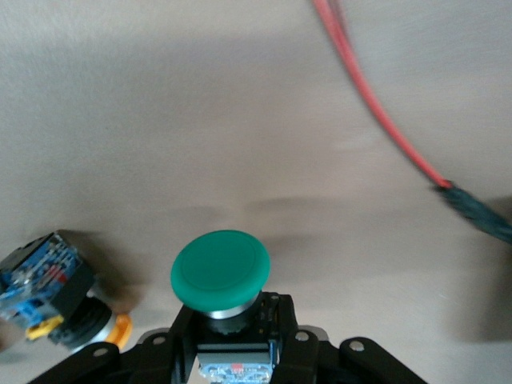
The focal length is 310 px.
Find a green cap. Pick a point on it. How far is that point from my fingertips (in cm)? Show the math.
Where the fingertips would meet: pixel (239, 312), depth ≈ 16.4 cm
Green cap: pixel (221, 270), depth ≈ 11.9 cm
Forward = object depth - fingertip depth = 11.9 - 16.4 = -4.5 cm
Right of the fingertips ≈ -0.4 cm
Down from the fingertips ≈ -3.4 cm
Total distance = √(forward² + right² + down²) = √((-4.5)² + (-0.4)² + (-3.4)²) = 5.7 cm
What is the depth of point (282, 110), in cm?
14.0
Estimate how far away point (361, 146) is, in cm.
14.7
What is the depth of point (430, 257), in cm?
17.7
